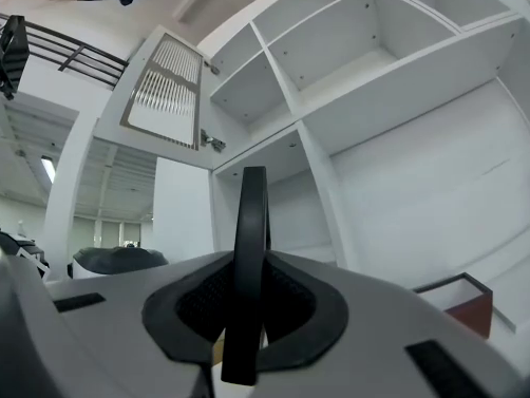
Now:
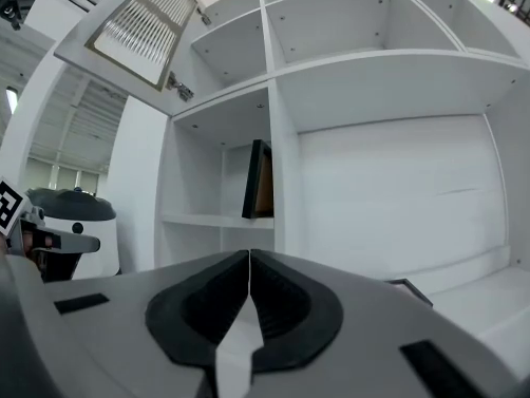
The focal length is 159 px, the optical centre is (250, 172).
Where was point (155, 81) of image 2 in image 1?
[190, 142]
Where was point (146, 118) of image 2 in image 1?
[180, 168]
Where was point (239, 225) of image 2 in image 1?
hidden
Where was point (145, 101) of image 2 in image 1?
[185, 162]
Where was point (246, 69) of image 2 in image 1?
[263, 105]
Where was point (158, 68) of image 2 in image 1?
[189, 128]
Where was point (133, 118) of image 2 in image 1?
[168, 170]
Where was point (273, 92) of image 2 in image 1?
[303, 131]
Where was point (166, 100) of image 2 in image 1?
[205, 158]
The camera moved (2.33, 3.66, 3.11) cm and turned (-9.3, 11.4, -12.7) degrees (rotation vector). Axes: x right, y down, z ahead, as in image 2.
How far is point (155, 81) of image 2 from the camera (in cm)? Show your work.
In image 1: (190, 142)
Lens distortion: too large to triangulate
Estimated depth ≈ 33.6 cm
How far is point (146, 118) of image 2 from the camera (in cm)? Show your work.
In image 1: (180, 168)
Lens distortion: too large to triangulate
Estimated depth ≈ 101.0 cm
